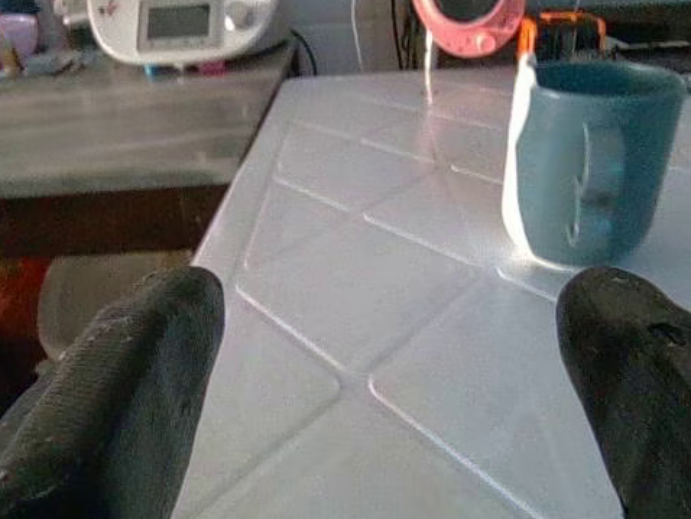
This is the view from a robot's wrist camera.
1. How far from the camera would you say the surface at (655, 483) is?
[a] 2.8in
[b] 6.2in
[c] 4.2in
[a]
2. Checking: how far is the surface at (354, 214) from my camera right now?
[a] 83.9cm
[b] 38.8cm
[b]
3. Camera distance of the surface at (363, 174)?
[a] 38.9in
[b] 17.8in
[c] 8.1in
[b]
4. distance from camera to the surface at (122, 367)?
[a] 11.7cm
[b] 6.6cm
[b]
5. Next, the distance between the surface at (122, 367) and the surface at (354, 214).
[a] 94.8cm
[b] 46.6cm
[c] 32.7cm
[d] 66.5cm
[c]
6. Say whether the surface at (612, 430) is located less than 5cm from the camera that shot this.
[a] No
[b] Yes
[a]
